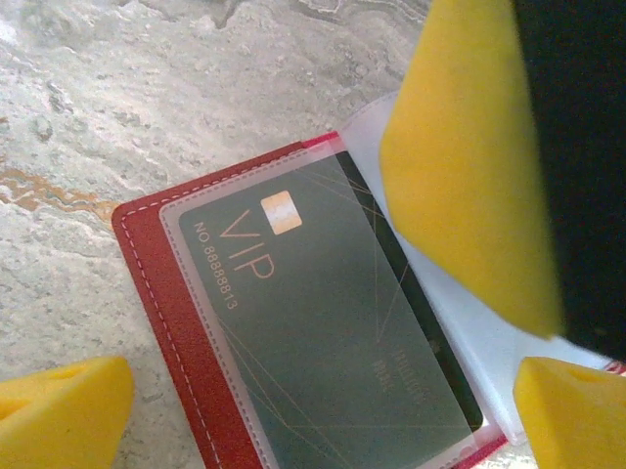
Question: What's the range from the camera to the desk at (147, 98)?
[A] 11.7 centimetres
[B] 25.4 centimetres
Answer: A

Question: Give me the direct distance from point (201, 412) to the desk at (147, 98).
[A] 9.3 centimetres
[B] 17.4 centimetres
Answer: A

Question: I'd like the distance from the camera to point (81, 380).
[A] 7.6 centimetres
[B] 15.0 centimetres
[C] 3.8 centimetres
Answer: A

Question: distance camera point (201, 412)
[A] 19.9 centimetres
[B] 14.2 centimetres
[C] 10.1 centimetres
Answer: C

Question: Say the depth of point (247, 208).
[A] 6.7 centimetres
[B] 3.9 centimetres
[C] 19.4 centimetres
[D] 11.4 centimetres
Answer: D

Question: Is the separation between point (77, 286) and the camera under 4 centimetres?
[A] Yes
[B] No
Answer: B

